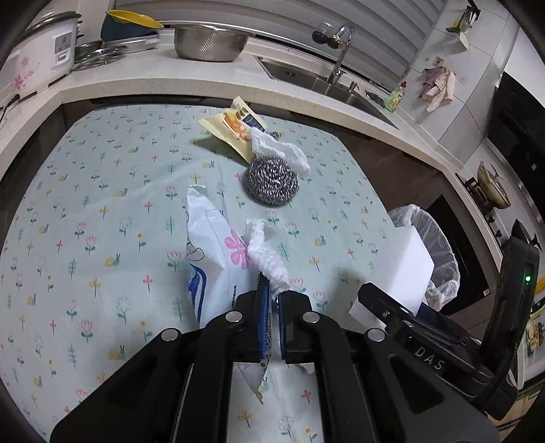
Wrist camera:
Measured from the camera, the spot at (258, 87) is 401 mm away.
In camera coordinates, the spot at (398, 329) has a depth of 99 mm.
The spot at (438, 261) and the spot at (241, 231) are 545 mm apart.
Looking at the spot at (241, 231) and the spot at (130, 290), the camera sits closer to the spot at (130, 290).
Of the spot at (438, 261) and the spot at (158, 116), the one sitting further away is the spot at (438, 261).
